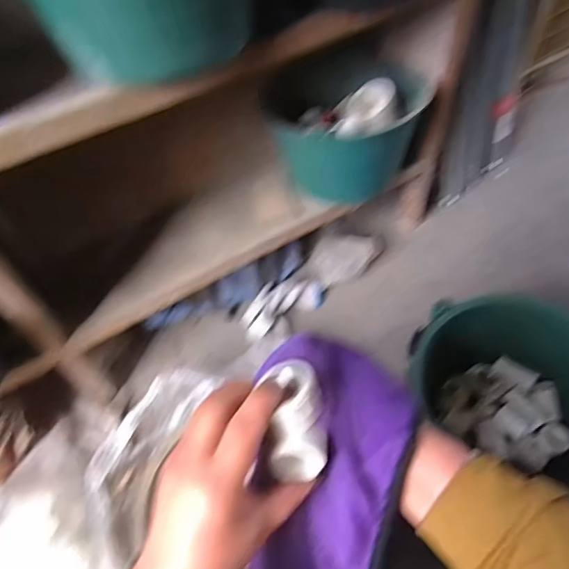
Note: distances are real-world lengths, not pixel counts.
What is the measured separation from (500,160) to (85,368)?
108.8 cm

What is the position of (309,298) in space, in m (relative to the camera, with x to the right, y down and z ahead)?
(0.051, 0.028, 0.929)

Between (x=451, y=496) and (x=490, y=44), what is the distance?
848 mm

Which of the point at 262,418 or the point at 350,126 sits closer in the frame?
the point at 262,418

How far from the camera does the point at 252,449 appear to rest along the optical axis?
0.841 ft

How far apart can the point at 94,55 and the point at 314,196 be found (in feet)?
1.440

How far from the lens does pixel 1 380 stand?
63.3cm

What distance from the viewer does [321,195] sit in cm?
79.0

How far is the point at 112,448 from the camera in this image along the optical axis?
713 millimetres

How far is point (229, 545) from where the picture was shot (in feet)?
0.808

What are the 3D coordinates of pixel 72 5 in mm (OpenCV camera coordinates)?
(-188, -248, 400)

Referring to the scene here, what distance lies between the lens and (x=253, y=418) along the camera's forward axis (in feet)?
0.857

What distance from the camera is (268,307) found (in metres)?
0.892

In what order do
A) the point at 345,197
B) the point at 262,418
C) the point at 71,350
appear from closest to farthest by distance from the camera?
the point at 262,418
the point at 71,350
the point at 345,197

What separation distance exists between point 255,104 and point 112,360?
0.532 metres

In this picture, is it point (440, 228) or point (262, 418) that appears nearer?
point (262, 418)

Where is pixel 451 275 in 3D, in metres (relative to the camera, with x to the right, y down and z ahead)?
(0.367, -0.021, 0.986)

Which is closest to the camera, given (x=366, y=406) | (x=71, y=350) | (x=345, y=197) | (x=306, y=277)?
(x=366, y=406)

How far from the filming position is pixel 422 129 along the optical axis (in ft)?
2.622

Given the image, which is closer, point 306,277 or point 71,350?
point 71,350

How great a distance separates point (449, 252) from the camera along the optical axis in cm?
98.1

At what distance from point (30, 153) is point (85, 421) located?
1.675 ft

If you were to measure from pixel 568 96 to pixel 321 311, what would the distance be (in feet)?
3.556
